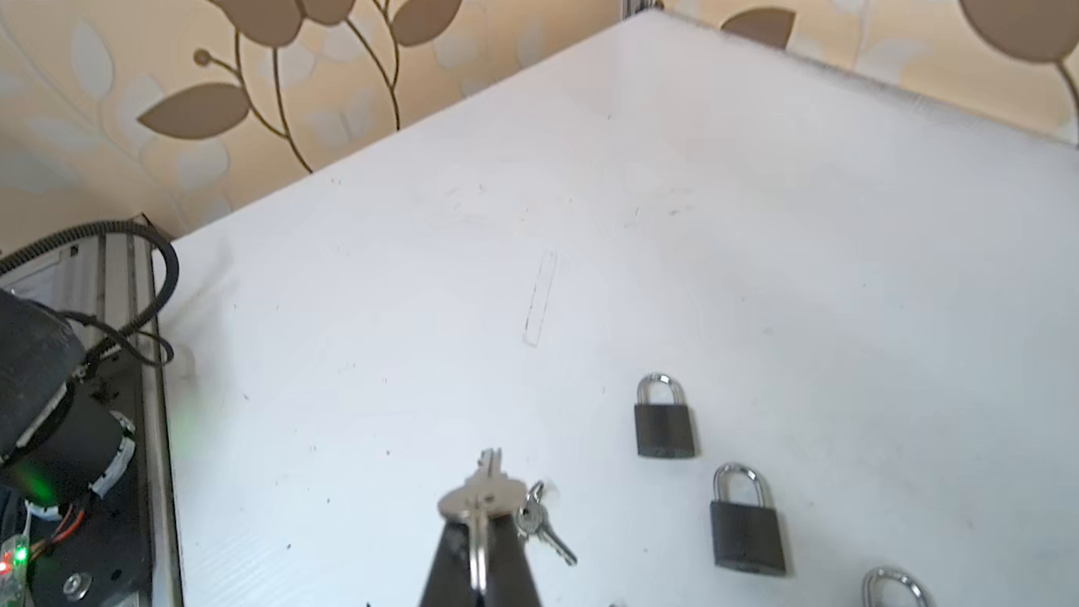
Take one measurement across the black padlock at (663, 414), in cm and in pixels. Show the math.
Physical size ≈ 5.5 cm
Edges: (661, 373), (666, 457)
Size in pixels = sqrt((666 - 661)^2 + (457 - 373)^2) = 84 px
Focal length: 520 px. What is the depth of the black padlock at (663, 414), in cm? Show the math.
Distance = focal length * physical size / size in pixels = 520 * 5.5 / 84 = 34.0 cm
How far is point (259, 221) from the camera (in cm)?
56.0
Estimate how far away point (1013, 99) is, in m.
0.463
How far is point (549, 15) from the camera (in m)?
0.752
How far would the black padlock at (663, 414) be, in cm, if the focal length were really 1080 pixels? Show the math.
Distance = focal length * physical size / size in pixels = 1080 * 5.5 / 84 = 70.7 cm
